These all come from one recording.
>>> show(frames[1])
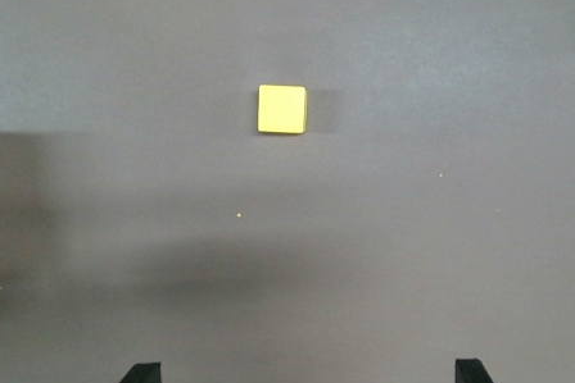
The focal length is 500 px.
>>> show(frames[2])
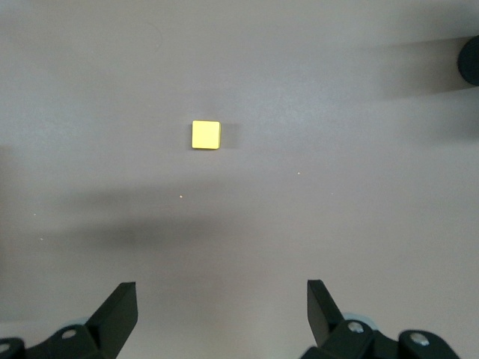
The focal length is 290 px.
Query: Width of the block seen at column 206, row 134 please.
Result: 2.1 in.
